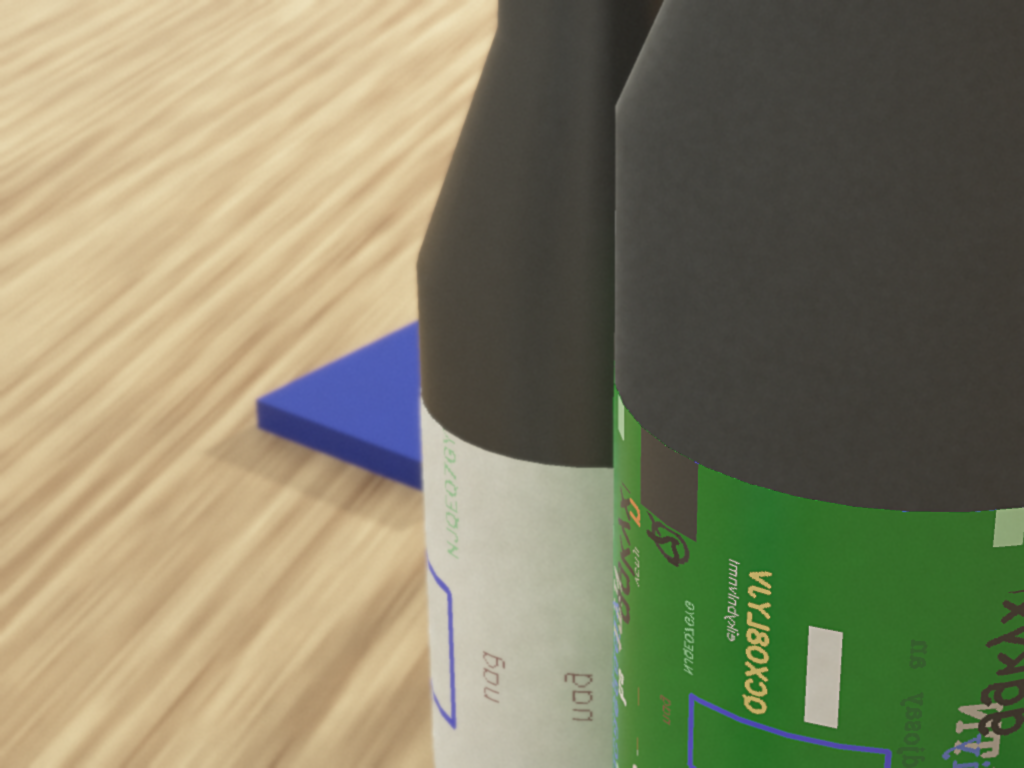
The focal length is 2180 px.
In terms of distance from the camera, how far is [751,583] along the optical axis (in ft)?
0.88

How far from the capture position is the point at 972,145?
0.783 feet

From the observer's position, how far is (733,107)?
24.9 cm

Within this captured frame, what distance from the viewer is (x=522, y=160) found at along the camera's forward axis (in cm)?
33.2

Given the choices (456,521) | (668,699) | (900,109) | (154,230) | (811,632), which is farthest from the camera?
(154,230)

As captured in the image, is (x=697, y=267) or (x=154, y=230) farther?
(x=154, y=230)

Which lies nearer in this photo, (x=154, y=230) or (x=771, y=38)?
(x=771, y=38)

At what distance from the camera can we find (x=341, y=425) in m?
0.59

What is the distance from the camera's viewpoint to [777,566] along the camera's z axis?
0.26 m

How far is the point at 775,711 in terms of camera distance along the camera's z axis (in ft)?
0.90

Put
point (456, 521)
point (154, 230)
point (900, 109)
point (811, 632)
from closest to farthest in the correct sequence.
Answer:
point (900, 109), point (811, 632), point (456, 521), point (154, 230)

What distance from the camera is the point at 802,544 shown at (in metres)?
0.26

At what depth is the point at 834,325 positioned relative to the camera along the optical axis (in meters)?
0.25

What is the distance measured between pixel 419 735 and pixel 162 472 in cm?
14.5

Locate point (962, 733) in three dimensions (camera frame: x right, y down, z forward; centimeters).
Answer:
(5.5, 4.3, 26.8)

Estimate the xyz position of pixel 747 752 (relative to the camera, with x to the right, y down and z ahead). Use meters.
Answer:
(0.030, 0.047, 0.278)

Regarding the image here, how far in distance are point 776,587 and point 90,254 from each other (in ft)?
1.64

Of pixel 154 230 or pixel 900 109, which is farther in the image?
pixel 154 230

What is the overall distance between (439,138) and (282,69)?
0.371ft

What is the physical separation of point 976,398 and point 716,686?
0.05 meters

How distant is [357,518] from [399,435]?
0.105 ft

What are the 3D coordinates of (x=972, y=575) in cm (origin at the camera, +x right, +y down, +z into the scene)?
(5.5, 2.3, 25.8)

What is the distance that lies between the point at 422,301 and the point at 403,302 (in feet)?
1.11
